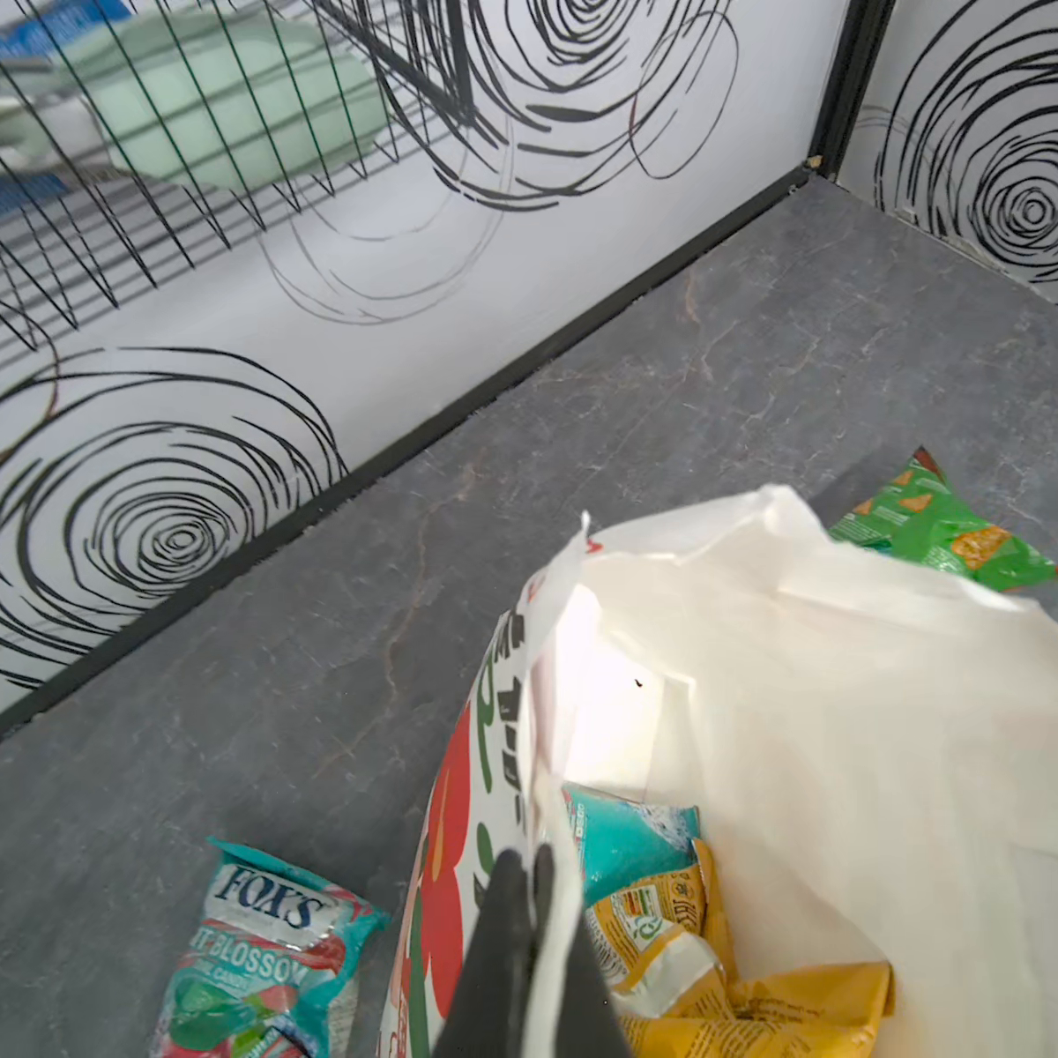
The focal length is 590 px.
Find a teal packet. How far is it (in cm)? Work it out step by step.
Pixel: (260, 997)
Edges: (187, 948), (355, 998)
Span in pixels = sqrt((355 - 187)^2 + (998 - 948)^2) = 175 px
Actual span: about 9.5 cm
Depth = focal length * actual span / span in pixels = 590 * 9.5 / 175 = 32.0 cm
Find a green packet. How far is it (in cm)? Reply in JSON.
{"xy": [912, 523], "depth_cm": 38.3}
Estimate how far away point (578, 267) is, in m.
0.568
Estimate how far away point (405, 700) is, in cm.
43.0
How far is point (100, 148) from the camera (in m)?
0.160
